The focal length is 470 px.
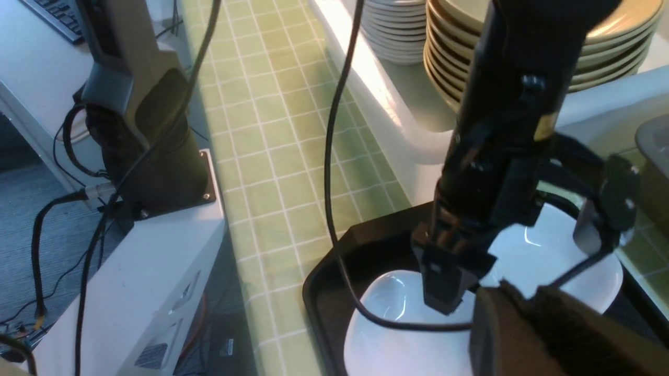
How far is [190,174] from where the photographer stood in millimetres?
529

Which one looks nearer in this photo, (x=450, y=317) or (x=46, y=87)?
(x=450, y=317)

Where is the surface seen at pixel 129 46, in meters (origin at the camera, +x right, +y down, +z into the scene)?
(-0.181, -0.128, 0.403)

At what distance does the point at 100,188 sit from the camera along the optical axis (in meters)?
0.523

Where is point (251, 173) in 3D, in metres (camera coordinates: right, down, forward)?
(-0.107, -0.028, 0.552)

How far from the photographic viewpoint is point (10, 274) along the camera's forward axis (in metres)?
1.247

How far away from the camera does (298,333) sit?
1.444 feet

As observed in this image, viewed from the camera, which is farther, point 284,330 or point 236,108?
point 236,108

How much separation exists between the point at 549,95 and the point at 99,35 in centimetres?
34.8

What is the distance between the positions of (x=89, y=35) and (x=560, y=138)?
379 millimetres

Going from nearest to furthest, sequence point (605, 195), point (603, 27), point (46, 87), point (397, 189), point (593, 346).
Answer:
1. point (593, 346)
2. point (605, 195)
3. point (603, 27)
4. point (397, 189)
5. point (46, 87)

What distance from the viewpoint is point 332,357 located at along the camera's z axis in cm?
42.2

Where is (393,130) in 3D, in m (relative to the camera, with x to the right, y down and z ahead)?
(0.044, -0.059, 0.419)

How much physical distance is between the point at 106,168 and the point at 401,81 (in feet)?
1.197

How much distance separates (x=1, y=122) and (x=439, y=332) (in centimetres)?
162.9

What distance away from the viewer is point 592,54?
1.339 feet

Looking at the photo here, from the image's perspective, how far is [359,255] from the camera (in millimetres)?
461

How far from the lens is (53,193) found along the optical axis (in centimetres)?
140.5

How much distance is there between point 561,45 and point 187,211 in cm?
42.5

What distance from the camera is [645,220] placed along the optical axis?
0.495 meters

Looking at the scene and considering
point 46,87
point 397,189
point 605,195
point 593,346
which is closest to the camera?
point 593,346

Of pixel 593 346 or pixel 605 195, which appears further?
pixel 605 195

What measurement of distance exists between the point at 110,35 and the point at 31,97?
23.21 inches
